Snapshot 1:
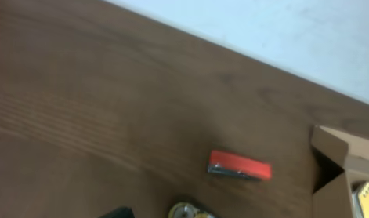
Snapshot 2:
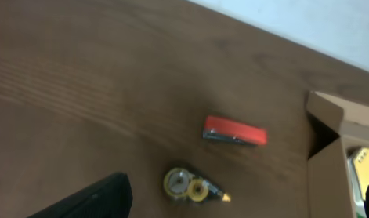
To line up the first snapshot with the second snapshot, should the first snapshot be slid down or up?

up

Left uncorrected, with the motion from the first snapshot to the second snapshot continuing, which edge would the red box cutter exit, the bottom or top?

top

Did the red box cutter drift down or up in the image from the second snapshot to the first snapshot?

down

